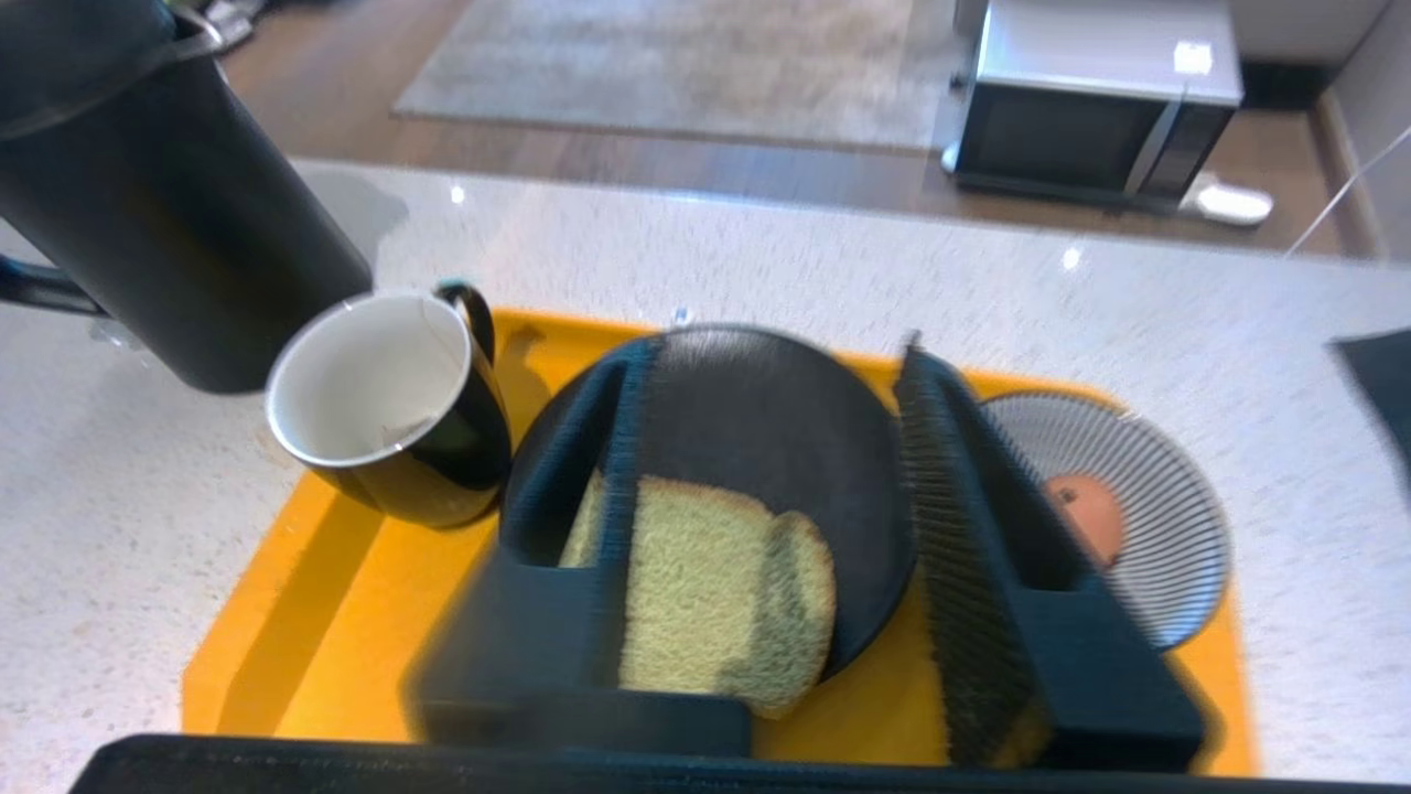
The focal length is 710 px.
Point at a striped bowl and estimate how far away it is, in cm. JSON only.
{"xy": [1070, 437], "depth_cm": 30.6}
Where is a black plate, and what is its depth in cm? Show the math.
Location: (766, 426)
Opposite edges: (668, 332), (901, 594)
Span in the image = sqrt((901 - 668)**2 + (594 - 332)**2) = 351 px
Real span ~ 18.1 cm
Depth = focal length * real span / span in the image = 710 * 18.1 / 351 = 36.6 cm
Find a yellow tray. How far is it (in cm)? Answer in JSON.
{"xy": [355, 577], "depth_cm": 35.5}
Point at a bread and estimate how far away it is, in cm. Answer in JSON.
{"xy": [732, 597], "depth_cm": 30.0}
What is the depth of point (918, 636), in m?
0.315
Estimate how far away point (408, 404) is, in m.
0.348
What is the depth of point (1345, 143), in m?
1.540
